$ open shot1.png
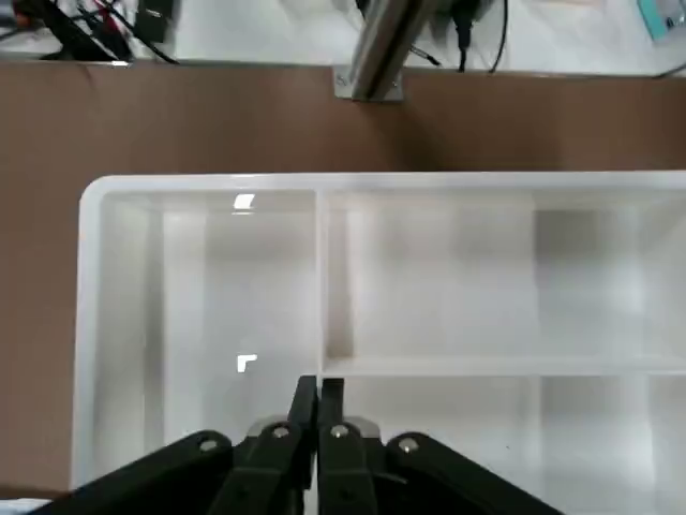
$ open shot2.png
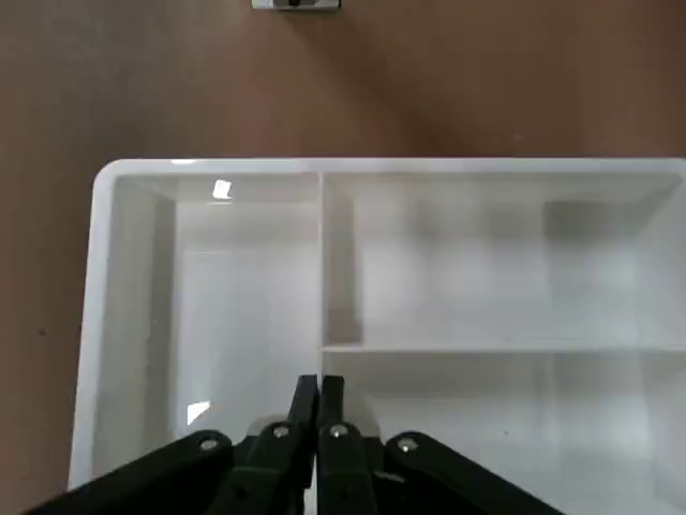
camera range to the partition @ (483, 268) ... 19.2 centimetres
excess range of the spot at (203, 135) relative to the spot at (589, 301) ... 16.3 centimetres
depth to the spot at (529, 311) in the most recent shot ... 19.0 centimetres
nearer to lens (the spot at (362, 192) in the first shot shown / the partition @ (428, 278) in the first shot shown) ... The spot at (362, 192) in the first shot shown
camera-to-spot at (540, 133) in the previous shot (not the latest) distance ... 49.8 centimetres
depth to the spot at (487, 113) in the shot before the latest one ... 48.9 centimetres
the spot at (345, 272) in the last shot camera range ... 19.0 centimetres
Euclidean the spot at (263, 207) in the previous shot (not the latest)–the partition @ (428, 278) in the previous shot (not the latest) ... 8.0 centimetres
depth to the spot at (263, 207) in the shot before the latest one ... 17.9 centimetres
